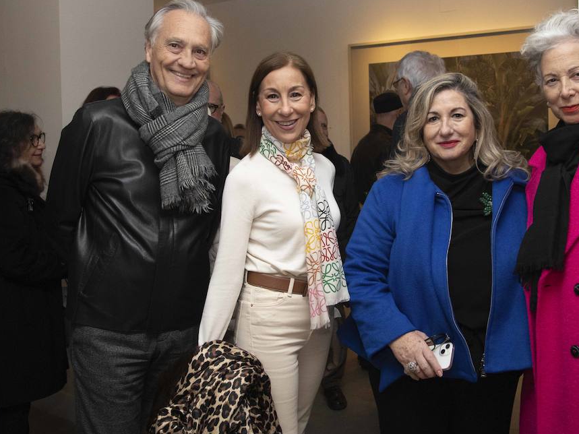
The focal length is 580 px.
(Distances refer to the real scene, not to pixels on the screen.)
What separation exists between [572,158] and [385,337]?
775mm

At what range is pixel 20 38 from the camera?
4.14 meters

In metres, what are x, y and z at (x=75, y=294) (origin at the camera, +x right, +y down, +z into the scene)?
(-0.68, 0.25, 1.96)

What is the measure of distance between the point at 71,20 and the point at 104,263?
2.59 m

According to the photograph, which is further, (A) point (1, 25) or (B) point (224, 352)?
(A) point (1, 25)

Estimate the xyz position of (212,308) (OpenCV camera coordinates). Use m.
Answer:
(-0.24, 0.29, 1.88)

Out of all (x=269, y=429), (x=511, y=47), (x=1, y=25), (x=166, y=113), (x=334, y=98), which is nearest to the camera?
(x=269, y=429)

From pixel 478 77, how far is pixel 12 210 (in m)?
4.38

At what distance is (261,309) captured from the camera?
6.39 ft

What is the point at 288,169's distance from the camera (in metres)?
1.99

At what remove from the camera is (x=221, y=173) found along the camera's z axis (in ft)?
7.03

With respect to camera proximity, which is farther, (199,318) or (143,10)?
(143,10)

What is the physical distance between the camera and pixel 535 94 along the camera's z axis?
5.22m

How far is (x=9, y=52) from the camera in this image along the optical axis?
424 centimetres

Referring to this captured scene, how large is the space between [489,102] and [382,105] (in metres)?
2.31

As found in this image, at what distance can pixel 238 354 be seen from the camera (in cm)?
154

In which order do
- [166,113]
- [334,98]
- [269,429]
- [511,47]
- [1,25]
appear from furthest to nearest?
[334,98], [511,47], [1,25], [166,113], [269,429]

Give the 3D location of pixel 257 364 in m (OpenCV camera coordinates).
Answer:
(-0.08, 0.38, 1.55)

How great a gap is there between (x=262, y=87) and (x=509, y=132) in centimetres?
405

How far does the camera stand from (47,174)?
4.87 metres

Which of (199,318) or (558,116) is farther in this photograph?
(199,318)

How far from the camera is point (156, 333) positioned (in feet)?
6.44

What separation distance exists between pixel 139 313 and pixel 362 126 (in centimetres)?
471
